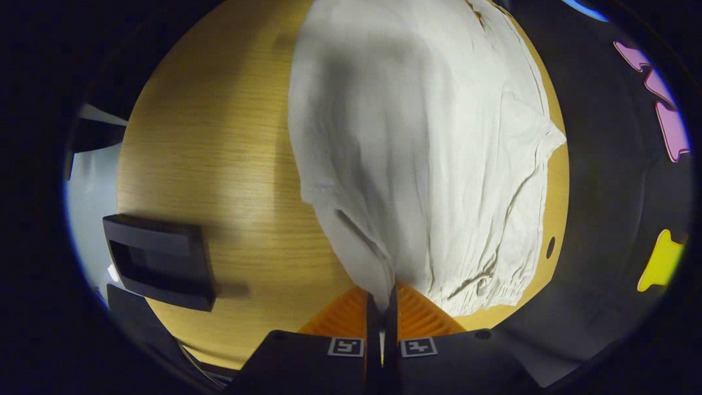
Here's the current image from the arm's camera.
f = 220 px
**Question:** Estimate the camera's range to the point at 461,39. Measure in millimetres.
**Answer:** approximately 147 mm

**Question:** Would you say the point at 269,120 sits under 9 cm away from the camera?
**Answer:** no

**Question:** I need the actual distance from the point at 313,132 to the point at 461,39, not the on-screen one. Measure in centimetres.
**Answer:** approximately 21.6 cm

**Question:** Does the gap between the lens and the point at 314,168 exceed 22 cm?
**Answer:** no

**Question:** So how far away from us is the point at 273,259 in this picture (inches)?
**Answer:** approximately 4.7 in

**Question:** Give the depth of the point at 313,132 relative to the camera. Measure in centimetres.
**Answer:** approximately 11.5 cm

